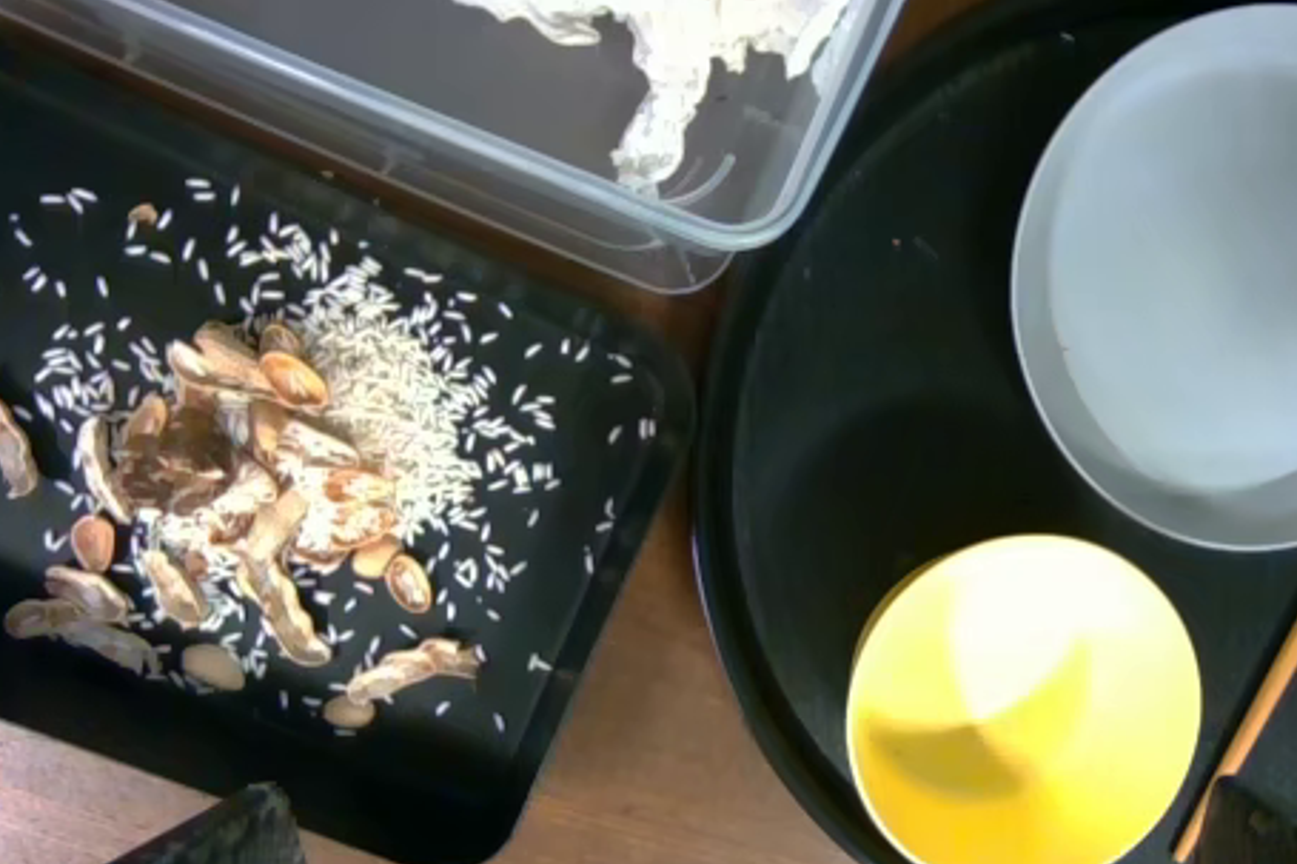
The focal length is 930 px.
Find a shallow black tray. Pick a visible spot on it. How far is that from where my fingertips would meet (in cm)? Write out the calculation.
Where the fingertips would meet: at (750, 832), depth ≈ 9.5 cm
Shallow black tray: at (409, 788), depth ≈ 32.4 cm
Ahead = object depth - fingertip depth = 32.4 - 9.5 = 22.9 cm
Right of the fingertips ≈ -12.2 cm
Down from the fingertips ≈ 6.6 cm
Straight-line distance = √(ahead² + right² + down²) = √(22.9² + (-12.2)² + 6.6²) = 26.8 cm
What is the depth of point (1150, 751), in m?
0.31
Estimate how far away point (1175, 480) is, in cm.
34.6
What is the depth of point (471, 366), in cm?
31.2
